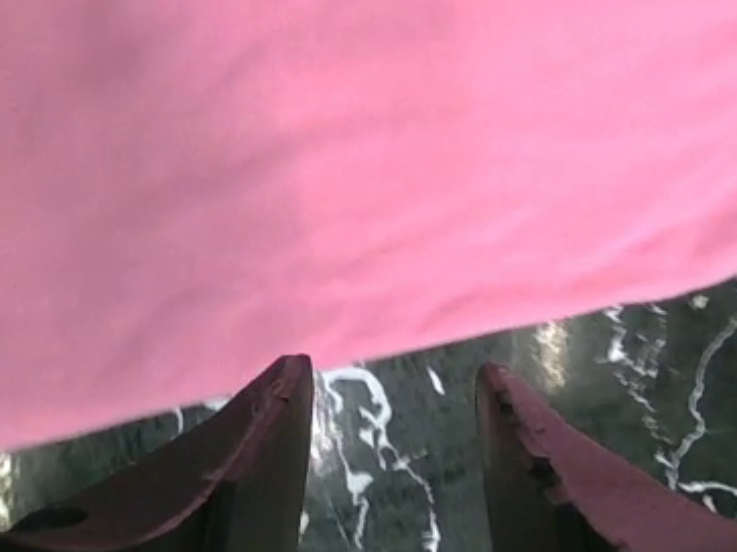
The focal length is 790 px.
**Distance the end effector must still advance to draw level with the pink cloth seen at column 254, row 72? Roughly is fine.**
0.08 meters.

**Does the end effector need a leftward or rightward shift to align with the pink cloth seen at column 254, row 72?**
Left.

